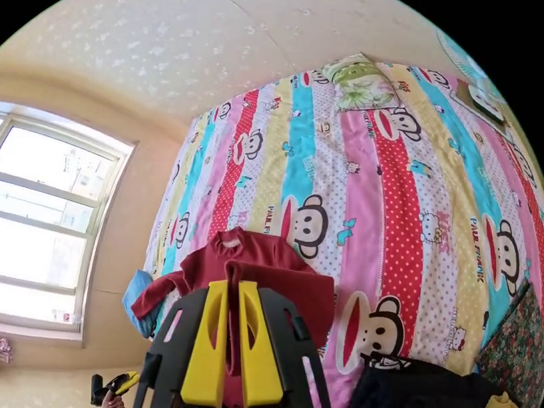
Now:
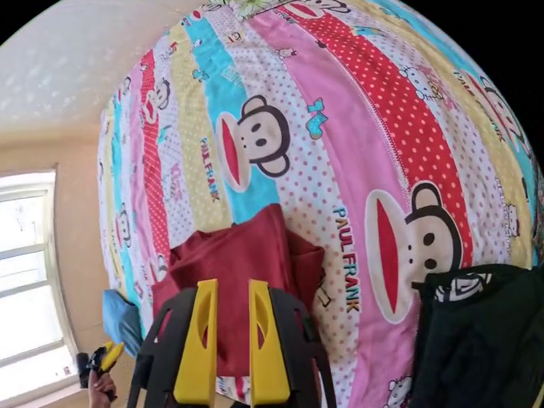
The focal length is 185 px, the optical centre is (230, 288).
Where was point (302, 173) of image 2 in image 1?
[322, 263]
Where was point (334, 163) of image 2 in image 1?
[343, 265]
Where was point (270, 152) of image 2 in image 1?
[309, 240]
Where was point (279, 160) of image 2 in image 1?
[312, 248]
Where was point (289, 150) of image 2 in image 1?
[321, 245]
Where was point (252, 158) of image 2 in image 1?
[297, 238]
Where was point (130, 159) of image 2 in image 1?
[207, 181]
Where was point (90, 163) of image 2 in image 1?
[165, 156]
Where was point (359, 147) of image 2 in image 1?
[363, 261]
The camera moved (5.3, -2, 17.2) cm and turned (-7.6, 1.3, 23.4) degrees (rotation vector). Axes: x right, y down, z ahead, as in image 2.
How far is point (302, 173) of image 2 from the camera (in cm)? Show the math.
Same point in image 1: (322, 263)
Lens distortion: too large to triangulate
Depth by eye ≈ 25.8 cm
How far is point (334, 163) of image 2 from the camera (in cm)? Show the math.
Same point in image 1: (343, 265)
Lens distortion: too large to triangulate
Depth by eye ≈ 22.1 cm
